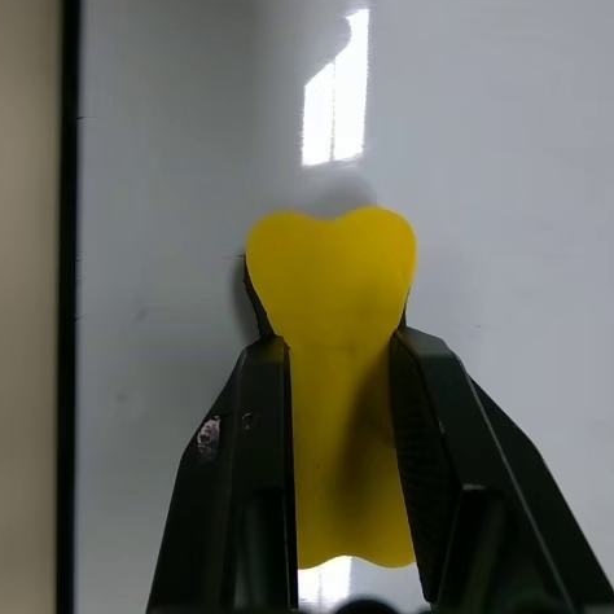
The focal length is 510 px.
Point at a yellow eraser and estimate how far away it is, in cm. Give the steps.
Pixel: (332, 271)
Edges: (331, 220), (335, 556)
Apparent size = √((335 − 331)² + (556 − 220)²) = 336 px
Real size ≈ 6.3 cm
Distance = focal length × real size / apparent size = 510 × 6.3 / 336 = 9.6 cm
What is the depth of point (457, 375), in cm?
7.8
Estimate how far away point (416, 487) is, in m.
0.078
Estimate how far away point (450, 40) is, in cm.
10.8
